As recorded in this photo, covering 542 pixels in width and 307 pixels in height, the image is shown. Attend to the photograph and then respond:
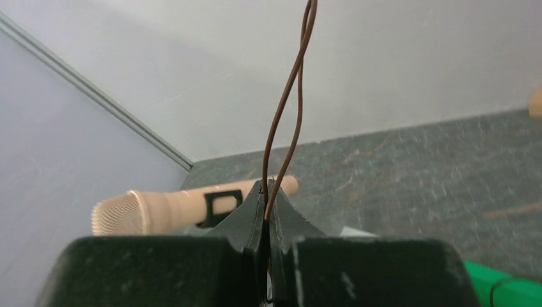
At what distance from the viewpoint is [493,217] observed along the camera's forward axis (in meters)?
0.324

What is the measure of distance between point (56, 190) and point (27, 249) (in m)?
0.153

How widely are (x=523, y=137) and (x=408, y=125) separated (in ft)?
0.516

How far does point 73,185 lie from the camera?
0.768 m

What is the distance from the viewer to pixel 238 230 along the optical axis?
3.20 inches

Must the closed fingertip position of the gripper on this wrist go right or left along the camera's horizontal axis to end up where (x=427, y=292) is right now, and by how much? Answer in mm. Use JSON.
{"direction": "right", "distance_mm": 18}

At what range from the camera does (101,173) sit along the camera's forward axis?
0.818 meters

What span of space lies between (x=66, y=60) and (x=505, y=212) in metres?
0.992

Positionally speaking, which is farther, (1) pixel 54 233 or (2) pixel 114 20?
(1) pixel 54 233

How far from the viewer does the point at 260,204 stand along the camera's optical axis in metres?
0.107

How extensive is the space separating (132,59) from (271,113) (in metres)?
0.347

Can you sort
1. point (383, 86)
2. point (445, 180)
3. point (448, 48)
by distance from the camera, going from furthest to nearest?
point (383, 86) > point (445, 180) > point (448, 48)

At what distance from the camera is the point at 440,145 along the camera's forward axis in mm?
425

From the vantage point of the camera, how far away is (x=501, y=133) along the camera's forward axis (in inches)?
14.90

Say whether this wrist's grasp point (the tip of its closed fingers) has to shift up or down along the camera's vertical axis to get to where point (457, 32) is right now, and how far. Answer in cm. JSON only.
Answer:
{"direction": "up", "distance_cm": 16.9}

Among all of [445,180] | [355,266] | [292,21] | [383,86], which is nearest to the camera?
[355,266]

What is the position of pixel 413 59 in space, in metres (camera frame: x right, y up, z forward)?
(0.205, 0.134, 0.392)

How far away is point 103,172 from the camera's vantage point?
82.2cm

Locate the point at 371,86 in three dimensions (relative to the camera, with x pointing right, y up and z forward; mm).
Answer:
(168, 112, 454)

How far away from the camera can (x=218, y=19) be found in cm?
46.2

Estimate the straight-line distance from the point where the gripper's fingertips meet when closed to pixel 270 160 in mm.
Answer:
534

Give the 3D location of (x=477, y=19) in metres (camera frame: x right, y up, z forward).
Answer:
(0.246, 0.159, 0.323)

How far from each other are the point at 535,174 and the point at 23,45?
1077 mm

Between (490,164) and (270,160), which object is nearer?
(490,164)

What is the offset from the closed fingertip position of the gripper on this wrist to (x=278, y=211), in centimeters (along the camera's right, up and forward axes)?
(0.5, -0.3, -5.1)

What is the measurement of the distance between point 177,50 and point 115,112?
41.7 centimetres

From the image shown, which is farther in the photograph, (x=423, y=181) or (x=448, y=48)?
(x=423, y=181)
